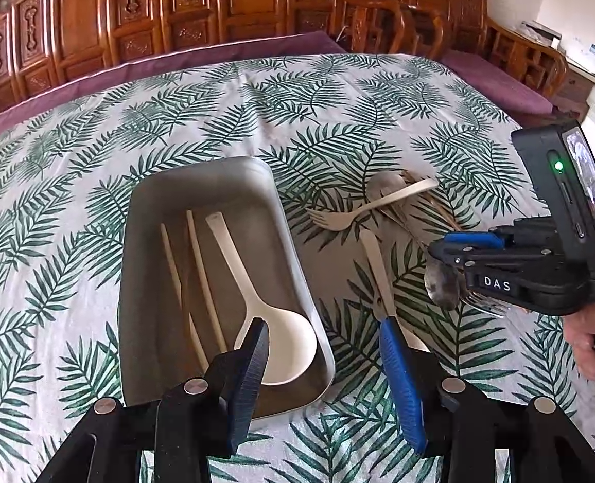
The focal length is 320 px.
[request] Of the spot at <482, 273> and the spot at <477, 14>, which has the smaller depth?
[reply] The spot at <482, 273>
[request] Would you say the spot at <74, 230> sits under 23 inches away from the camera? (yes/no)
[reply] Yes
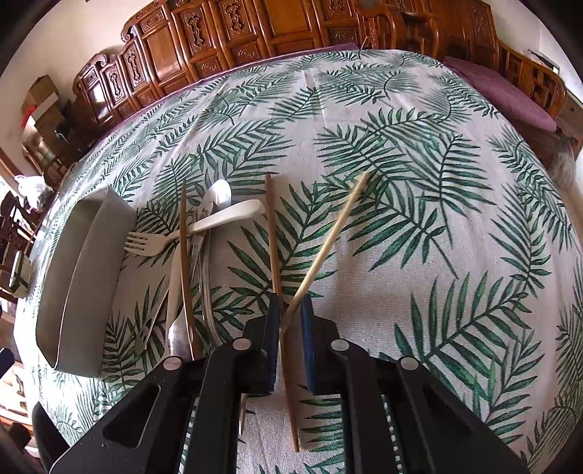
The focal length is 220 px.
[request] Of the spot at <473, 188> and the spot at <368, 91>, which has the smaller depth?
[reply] The spot at <473, 188>
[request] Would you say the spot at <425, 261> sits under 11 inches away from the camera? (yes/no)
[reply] Yes
